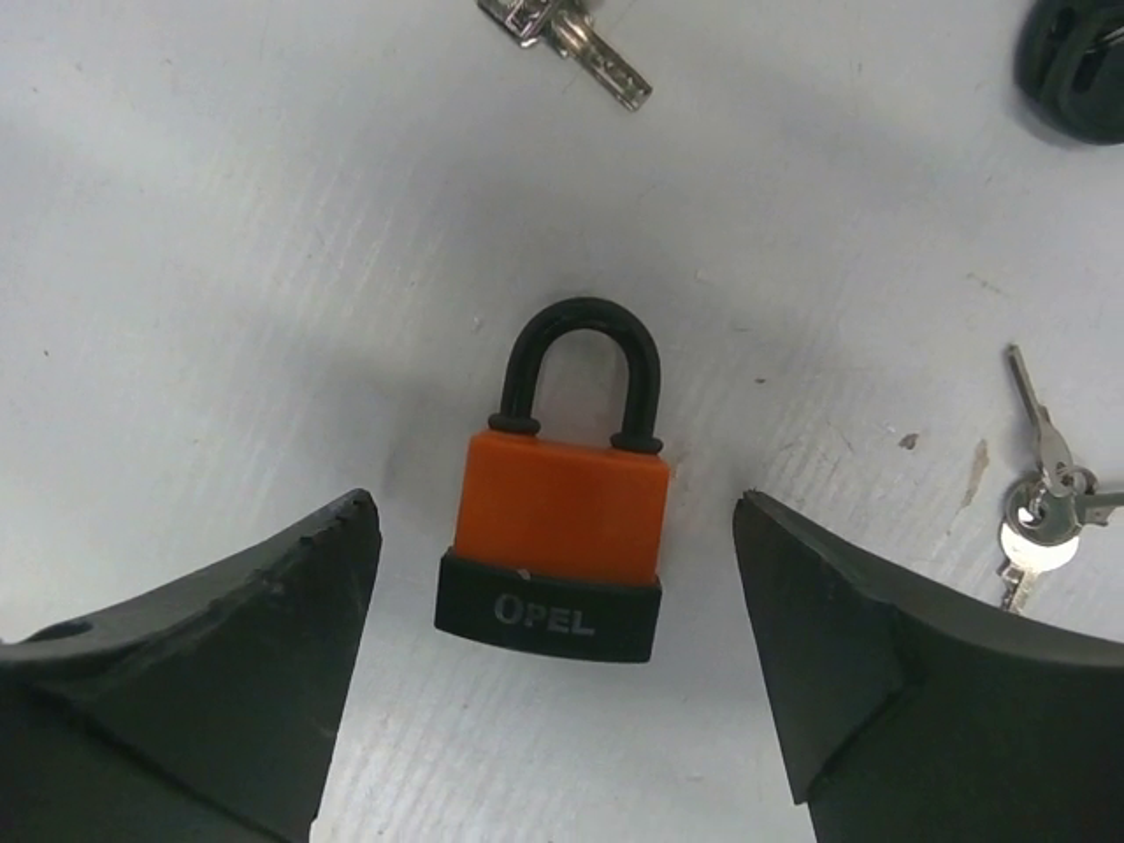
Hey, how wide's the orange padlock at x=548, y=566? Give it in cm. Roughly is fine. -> Best guess: 4 centimeters.
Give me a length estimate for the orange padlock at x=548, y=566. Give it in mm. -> Roughly 73 millimeters.
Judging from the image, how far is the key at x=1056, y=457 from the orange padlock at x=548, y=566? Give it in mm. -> It's about 112 millimeters.
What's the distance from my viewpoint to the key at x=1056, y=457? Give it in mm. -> Estimated at 146 millimeters.
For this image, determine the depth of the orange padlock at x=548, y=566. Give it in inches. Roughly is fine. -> About 5 inches from the camera.
